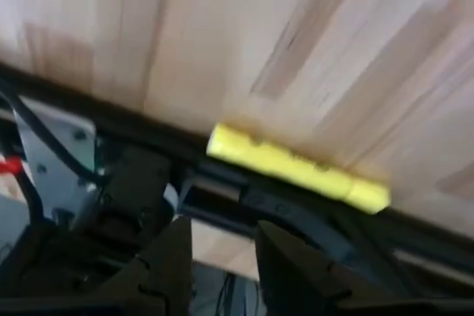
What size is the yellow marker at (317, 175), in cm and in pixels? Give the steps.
Actual size ≈ 12.1 cm
Edges: (209, 137), (390, 202)
Size in pixels = √((390 − 209)² + (202 − 137)²) = 192 px
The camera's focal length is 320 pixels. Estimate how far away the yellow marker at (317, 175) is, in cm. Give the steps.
Depth = focal length × actual size / size in pixels = 320 × 12.1 / 192 = 20.2 cm
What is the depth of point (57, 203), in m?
0.261
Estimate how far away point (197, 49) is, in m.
0.162
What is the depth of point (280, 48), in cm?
15.2
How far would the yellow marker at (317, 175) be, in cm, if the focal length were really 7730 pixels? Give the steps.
Depth = focal length × actual size / size in pixels = 7730 × 12.1 / 192 = 487.2 cm
